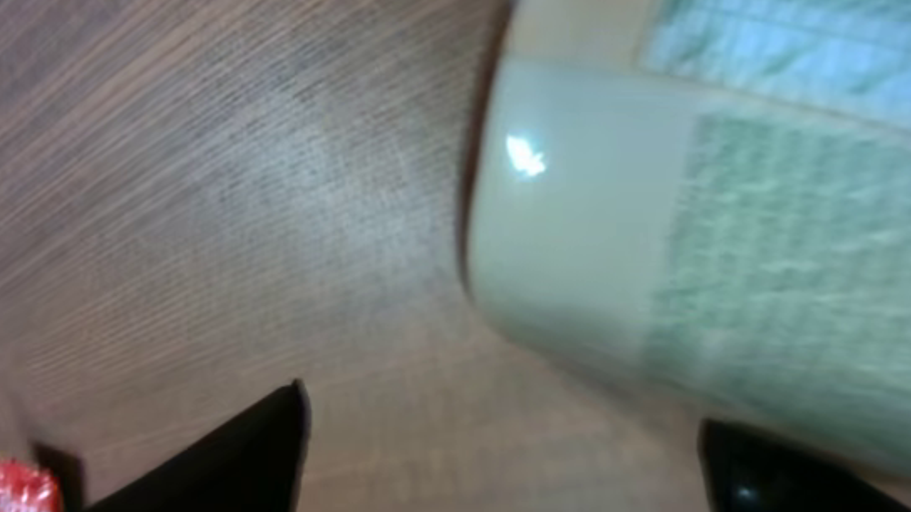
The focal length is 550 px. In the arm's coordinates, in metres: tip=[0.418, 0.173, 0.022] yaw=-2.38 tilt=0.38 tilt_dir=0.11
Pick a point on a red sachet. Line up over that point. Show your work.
Red sachet: pixel (24, 486)
Going straight down, the gripper lands at: (548, 337)
Gap right in the picture ≈ -0.190 m
Gap up in the picture ≈ -0.082 m
Picture right, in the arm's axes = (cos(yaw), sin(yaw)) = (cos(-2.38), sin(-2.38)) = (-0.724, -0.690)
Picture up, in the arm's axes = (-sin(yaw), cos(yaw)) = (0.690, -0.724)
Move = gap right × picture right + gap up × picture up = -0.190 × (-0.724, -0.690) + (-0.082) × (0.690, -0.724) = (0.081, 0.190) m
Target = tip + move = (0.418, 0.173) + (0.081, 0.190) = (0.499, 0.363) m
Distance to move = √(0.081² + 0.190²) = 0.207 m
Lined up already (within 0.02 m)? 0.207 ≥ 0.02, so no
